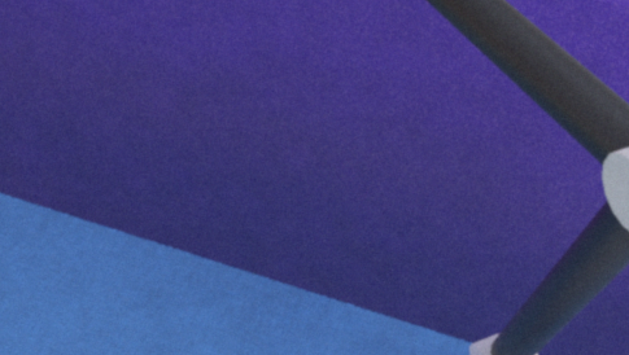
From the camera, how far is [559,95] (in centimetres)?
54.4

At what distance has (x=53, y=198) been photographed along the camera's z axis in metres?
1.742

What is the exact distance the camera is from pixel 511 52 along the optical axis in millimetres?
579

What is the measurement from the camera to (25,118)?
5.063 ft

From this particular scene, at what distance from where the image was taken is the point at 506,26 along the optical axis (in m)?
0.588

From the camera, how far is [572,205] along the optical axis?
1140 millimetres

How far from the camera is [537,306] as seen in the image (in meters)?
0.715

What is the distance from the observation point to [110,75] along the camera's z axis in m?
1.340
